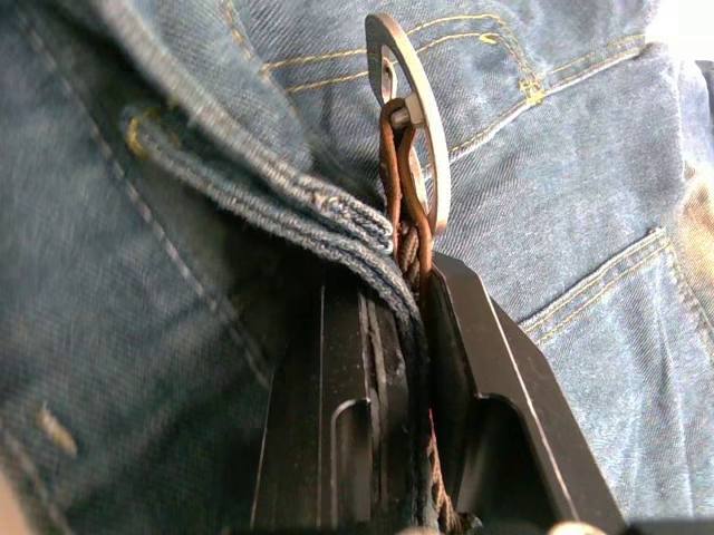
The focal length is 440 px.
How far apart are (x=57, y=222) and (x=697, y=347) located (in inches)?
10.98

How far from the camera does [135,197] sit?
0.082 metres

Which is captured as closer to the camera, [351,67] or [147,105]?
[147,105]

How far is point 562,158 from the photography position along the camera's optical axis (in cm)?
18.5

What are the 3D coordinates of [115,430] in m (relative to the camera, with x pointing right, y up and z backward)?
(-0.042, -0.029, -0.074)

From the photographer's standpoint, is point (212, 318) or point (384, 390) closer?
point (384, 390)

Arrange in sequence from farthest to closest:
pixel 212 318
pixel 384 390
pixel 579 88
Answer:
pixel 579 88 → pixel 212 318 → pixel 384 390

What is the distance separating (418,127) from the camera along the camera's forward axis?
82mm

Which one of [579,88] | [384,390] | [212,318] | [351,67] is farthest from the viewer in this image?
[579,88]

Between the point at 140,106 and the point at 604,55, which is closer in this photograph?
the point at 140,106

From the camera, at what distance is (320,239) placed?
0.228ft

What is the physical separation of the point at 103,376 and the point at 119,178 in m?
0.036

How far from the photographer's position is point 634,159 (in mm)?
220

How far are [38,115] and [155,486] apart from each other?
0.071 m

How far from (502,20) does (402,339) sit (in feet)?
0.564

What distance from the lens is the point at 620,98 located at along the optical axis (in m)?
0.222

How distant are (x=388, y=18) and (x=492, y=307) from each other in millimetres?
60

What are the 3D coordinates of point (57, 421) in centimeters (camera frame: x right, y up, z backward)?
(-5.0, -2.7, -7.1)

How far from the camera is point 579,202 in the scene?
7.25 inches

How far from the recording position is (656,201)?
0.740ft

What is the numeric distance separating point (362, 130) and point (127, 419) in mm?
89

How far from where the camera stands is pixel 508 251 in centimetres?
14.5

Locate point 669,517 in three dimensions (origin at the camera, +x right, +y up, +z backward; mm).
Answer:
(127, -105, -176)
